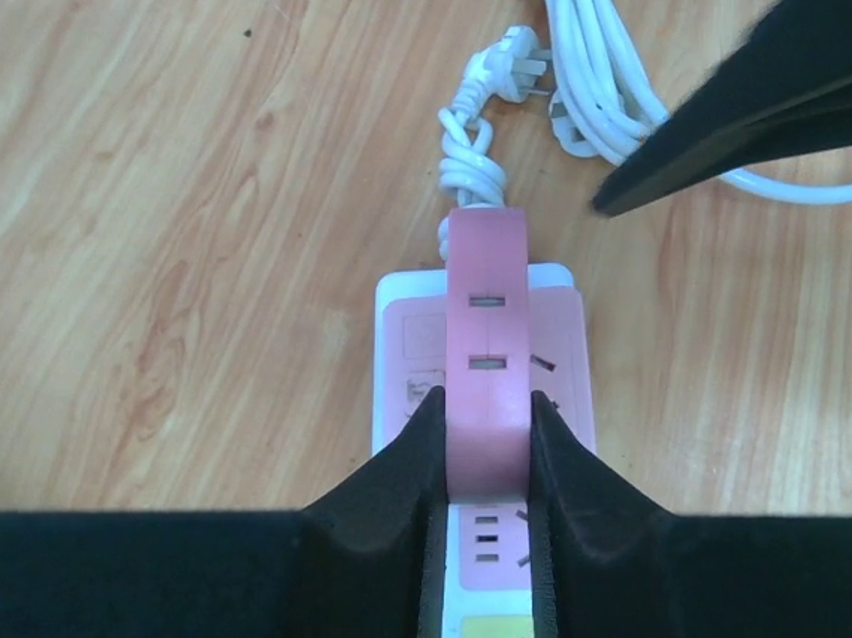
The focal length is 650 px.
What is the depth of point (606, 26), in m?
0.271
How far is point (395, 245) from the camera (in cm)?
29.4
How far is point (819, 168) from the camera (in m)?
0.288
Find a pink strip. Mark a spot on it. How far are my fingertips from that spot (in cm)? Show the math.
Where the fingertips would meet: pixel (492, 400), depth ≈ 14.9 cm
Pink strip: pixel (486, 307), depth ≈ 12.6 cm
Forward = object depth − fingertip depth = 12.6 − 14.9 = -2.3 cm
Right of the fingertips ≈ -0.1 cm
Down from the fingertips ≈ -2.1 cm
Total distance = √(forward² + right² + down²) = √((-2.3)² + (-0.1)² + (-2.1)²) = 3.1 cm
